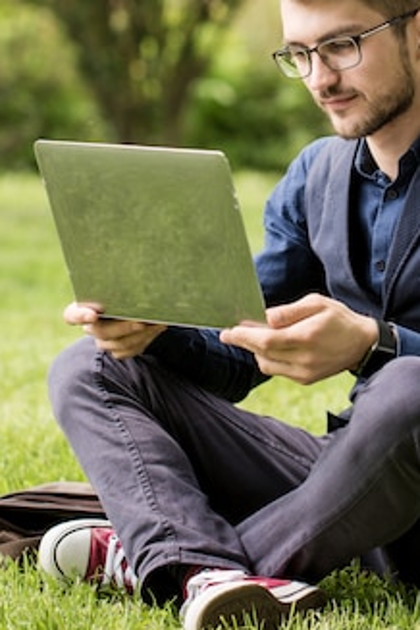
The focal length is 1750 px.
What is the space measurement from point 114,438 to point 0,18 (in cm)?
997

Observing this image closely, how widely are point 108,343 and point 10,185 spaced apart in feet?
27.4

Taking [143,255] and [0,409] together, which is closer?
[143,255]

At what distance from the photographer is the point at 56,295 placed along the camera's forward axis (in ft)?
24.9

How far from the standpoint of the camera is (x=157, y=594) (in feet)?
10.9

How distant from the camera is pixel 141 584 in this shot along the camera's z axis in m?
3.29

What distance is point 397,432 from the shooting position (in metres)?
3.02

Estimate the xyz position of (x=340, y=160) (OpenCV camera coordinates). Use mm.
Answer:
(264, -312, 3542)

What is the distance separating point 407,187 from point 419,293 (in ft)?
0.71

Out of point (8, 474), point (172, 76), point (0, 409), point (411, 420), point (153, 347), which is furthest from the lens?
point (172, 76)

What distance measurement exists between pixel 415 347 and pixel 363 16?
63 centimetres

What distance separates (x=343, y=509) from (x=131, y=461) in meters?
0.46

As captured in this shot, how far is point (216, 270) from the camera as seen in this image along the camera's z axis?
3.03 meters

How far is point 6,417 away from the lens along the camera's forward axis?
17.0 ft

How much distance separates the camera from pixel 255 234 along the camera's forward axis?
8670 millimetres

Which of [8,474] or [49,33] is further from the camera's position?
[49,33]

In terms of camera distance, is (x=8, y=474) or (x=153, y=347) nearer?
(x=153, y=347)

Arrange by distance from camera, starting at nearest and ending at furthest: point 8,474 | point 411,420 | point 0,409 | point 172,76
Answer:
point 411,420, point 8,474, point 0,409, point 172,76

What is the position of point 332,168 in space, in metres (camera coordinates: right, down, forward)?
(0.25, -0.30, 3.56)

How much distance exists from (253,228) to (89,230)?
5.69 metres

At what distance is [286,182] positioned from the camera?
12.2 ft

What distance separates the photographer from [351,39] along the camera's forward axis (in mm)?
3236

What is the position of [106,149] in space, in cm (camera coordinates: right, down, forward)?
(-18, -29, 310)
